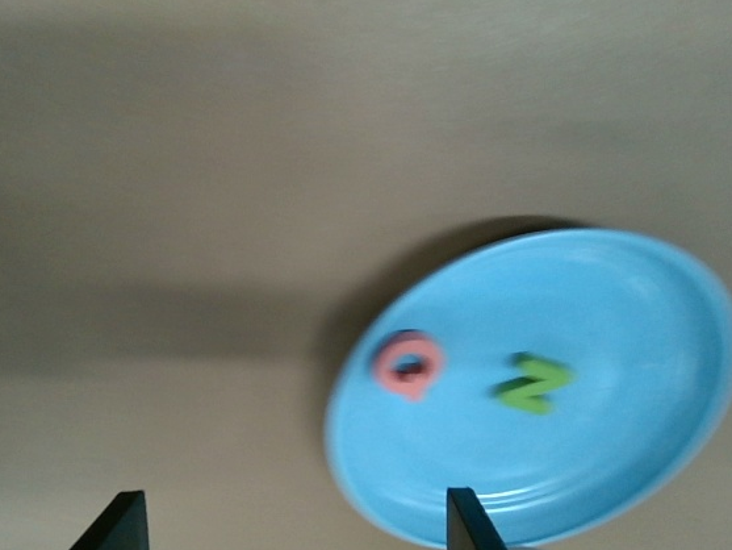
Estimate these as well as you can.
jaw tip to the blue plate at (643, 480) distance - 22 centimetres
